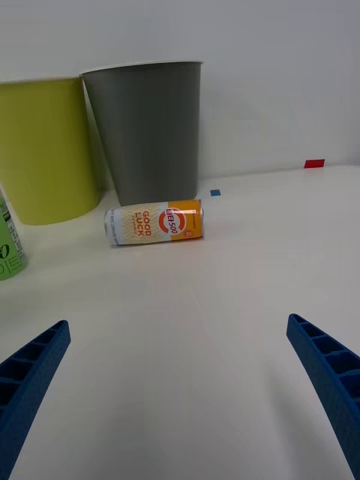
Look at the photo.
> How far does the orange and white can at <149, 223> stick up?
~5.3 centimetres
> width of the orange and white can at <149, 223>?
~5.2 centimetres
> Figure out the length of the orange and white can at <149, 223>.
~13.0 centimetres
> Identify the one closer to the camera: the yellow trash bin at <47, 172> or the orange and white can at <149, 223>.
The orange and white can
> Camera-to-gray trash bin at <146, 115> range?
~44.7 centimetres
